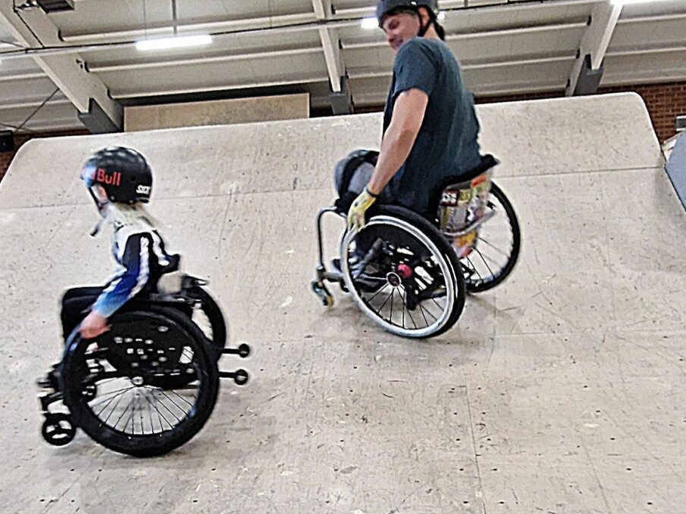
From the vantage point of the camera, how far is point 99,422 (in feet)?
6.07

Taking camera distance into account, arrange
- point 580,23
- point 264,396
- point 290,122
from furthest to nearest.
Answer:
point 580,23 > point 290,122 > point 264,396

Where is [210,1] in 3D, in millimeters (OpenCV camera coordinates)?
(-1700, -3287, 8684)

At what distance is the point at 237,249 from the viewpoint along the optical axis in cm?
313

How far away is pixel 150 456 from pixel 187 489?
19cm

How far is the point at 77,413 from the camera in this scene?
184 centimetres

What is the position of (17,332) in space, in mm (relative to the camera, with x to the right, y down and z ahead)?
(-1286, 297, 2671)

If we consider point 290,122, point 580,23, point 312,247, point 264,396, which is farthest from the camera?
point 580,23

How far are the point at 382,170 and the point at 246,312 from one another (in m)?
0.83

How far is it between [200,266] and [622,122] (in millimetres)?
2371

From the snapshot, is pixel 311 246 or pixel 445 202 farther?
pixel 311 246

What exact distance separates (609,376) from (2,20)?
27.8 feet

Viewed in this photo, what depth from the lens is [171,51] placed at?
9628 mm

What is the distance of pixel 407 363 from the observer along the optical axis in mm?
2257

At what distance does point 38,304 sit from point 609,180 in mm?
2683

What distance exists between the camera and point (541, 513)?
1.56 metres

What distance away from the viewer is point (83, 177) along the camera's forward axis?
184cm

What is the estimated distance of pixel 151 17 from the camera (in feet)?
29.1

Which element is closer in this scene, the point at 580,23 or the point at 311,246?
the point at 311,246

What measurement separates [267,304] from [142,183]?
94 centimetres

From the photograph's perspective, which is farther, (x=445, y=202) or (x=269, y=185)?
(x=269, y=185)

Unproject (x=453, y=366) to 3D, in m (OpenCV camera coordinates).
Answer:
(0.36, 0.36, 2.22)

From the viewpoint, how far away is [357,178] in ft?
8.29
